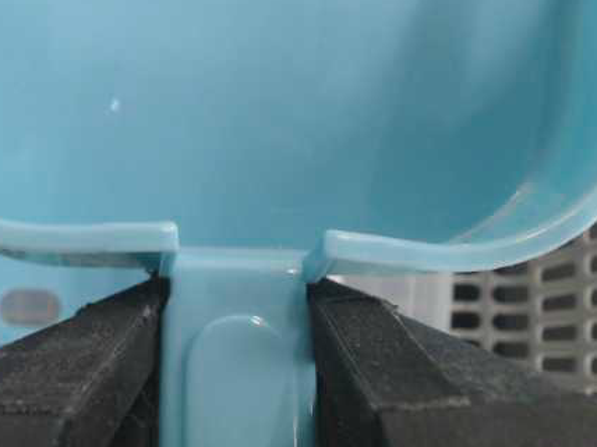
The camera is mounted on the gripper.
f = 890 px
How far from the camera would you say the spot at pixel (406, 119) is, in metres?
About 0.19 m
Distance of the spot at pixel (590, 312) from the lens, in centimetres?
About 40 cm
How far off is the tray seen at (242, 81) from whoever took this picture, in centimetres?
About 18 cm
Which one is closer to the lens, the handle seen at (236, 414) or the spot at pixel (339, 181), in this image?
The handle seen at (236, 414)
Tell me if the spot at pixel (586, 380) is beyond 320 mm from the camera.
Yes
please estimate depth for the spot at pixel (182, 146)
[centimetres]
About 18 cm
